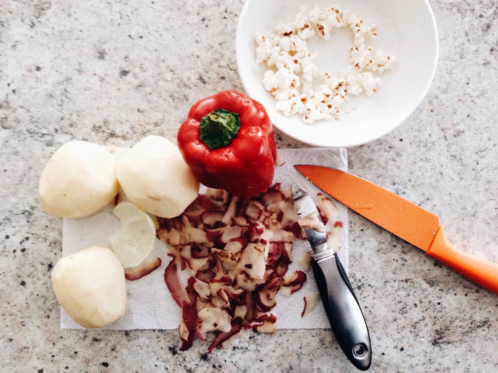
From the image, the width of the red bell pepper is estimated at eight centimetres.
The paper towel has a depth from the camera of fifty-four centimetres.
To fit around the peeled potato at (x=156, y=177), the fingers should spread seven centimetres.
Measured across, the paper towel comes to twenty-eight centimetres.
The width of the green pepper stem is four centimetres.
